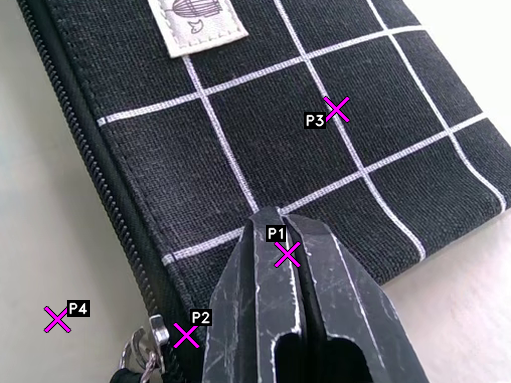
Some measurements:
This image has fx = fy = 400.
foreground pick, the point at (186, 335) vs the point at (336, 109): the point at (186, 335)
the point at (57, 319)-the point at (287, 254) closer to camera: the point at (287, 254)
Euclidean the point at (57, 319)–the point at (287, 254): 3 inches
